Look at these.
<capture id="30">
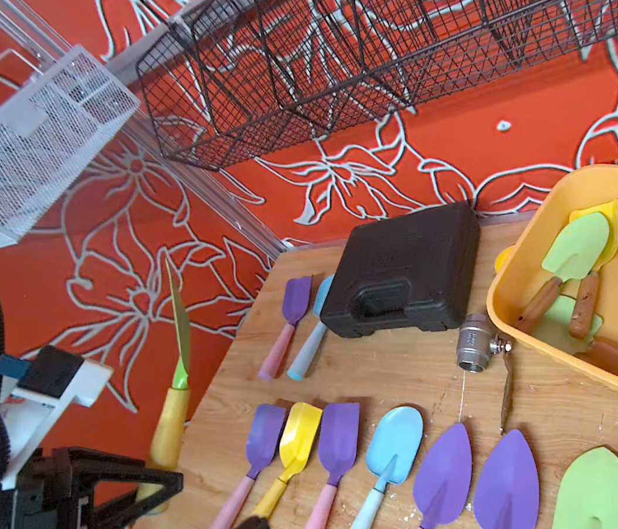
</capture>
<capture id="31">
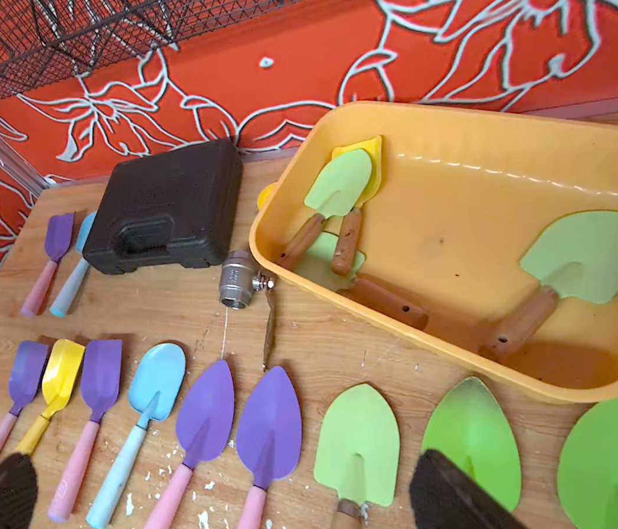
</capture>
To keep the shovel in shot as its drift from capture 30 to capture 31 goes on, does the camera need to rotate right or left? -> left
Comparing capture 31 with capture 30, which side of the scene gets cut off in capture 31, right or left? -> left
